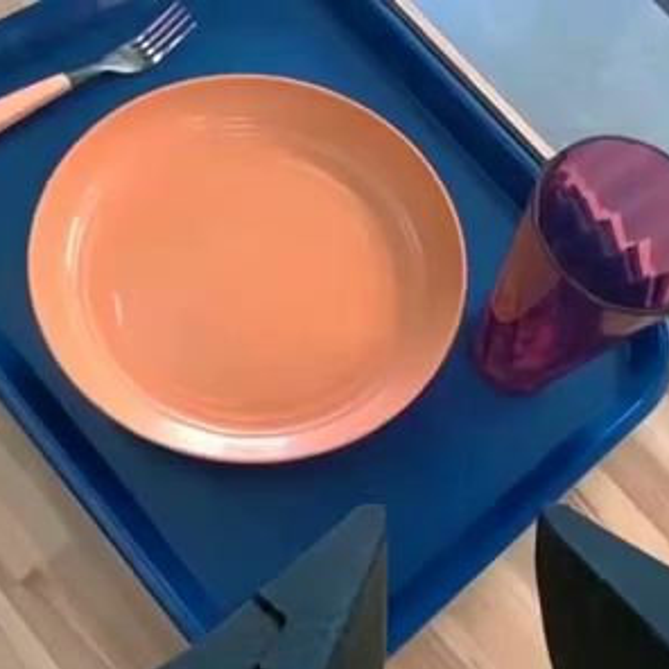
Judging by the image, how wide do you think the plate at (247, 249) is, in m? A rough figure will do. Close to 0.25 meters.
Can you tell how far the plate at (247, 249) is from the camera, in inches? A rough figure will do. It's 18 inches away.
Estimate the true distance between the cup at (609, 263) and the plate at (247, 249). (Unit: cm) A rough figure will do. Looks like 23 centimeters.
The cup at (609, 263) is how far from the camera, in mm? That's 322 millimeters.
